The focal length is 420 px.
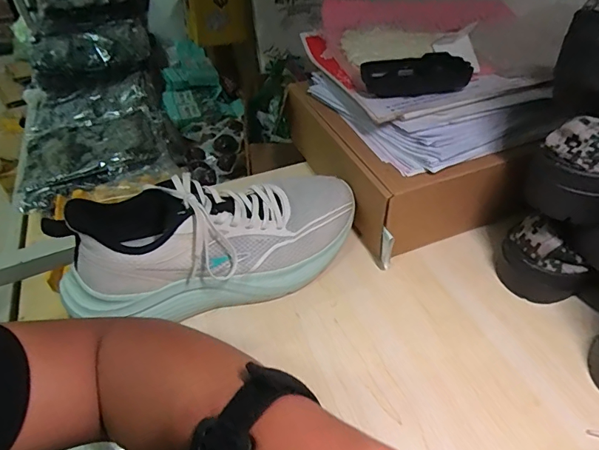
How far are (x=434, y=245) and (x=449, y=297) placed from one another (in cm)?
6.9

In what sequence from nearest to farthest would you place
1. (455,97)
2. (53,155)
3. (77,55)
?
(455,97) → (53,155) → (77,55)

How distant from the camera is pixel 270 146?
72.1 cm

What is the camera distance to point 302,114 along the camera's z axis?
1.795 ft

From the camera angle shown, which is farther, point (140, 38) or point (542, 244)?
point (140, 38)

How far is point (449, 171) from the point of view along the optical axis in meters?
0.40

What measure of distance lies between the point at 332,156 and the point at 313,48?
14.1cm

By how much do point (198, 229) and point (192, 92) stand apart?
1.18 meters

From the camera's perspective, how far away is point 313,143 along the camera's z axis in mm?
553

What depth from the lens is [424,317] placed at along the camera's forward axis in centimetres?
39.0

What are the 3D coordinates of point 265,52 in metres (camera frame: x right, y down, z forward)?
(-0.085, -0.434, 1.068)

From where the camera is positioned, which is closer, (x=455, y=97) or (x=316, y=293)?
(x=316, y=293)

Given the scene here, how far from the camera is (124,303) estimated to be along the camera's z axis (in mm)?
358

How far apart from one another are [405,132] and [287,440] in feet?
1.06

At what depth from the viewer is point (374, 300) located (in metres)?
0.40

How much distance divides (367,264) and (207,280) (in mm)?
163

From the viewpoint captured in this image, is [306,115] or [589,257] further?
[306,115]

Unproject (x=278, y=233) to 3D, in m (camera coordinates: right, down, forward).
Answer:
(-0.020, 0.008, 0.408)

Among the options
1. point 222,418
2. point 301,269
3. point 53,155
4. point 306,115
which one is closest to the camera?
point 222,418

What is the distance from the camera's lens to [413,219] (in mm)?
423

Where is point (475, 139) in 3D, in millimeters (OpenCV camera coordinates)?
(174, -85, 420)

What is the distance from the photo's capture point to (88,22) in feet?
5.43

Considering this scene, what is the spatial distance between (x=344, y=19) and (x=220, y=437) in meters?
0.54
